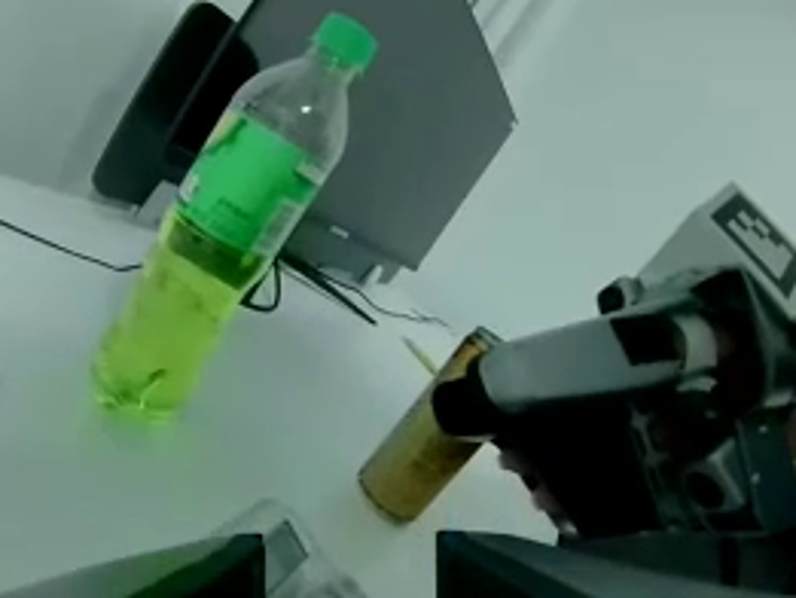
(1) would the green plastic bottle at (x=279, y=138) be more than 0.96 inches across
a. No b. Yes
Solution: b
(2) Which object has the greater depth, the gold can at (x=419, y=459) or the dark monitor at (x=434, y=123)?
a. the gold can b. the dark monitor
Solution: b
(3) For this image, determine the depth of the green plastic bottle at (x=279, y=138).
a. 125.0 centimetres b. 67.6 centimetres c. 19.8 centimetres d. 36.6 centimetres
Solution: c
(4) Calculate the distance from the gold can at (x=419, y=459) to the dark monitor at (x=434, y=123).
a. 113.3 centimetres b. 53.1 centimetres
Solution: b
